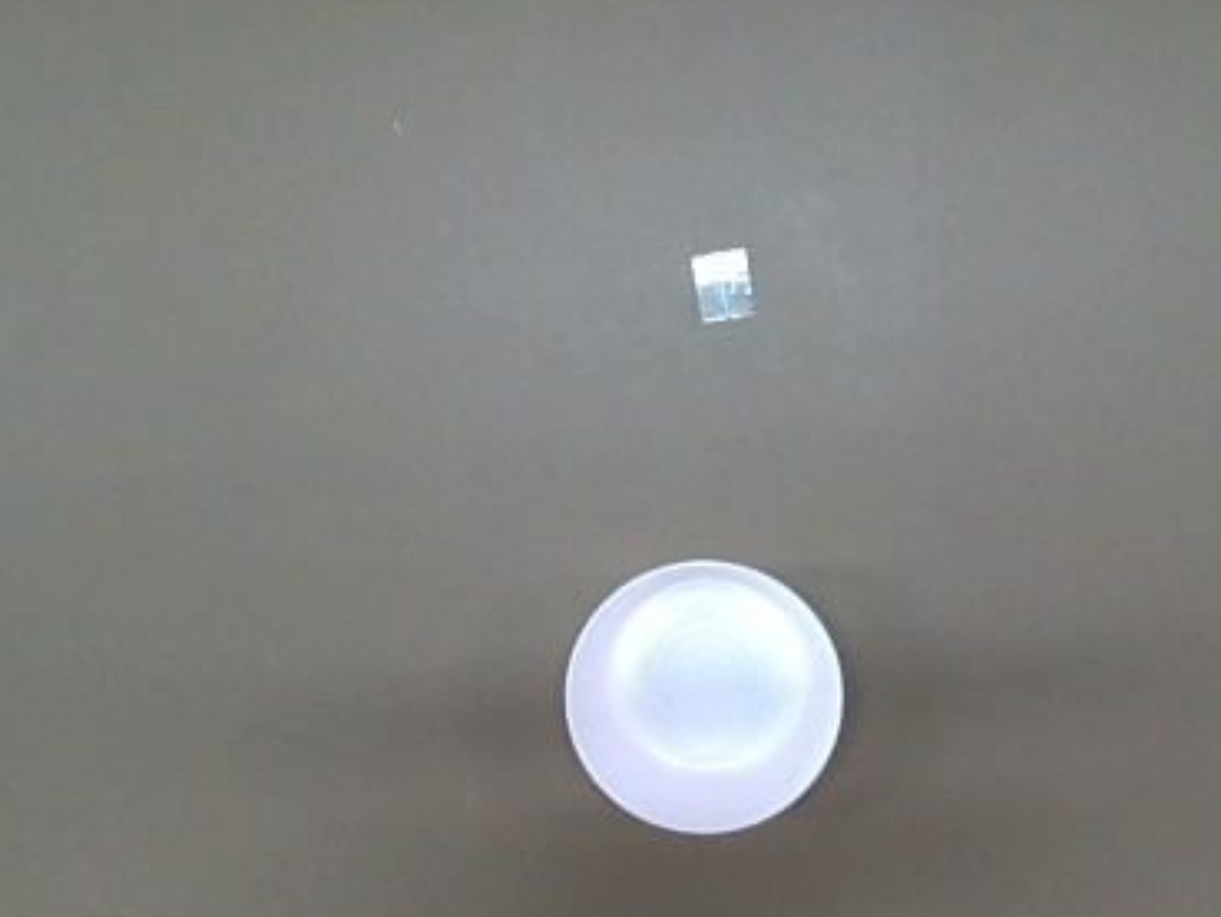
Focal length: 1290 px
### Planning a pinch grasp: is the pink bowl narrower than the 9 inches finger gap? Answer yes or no.
Yes.

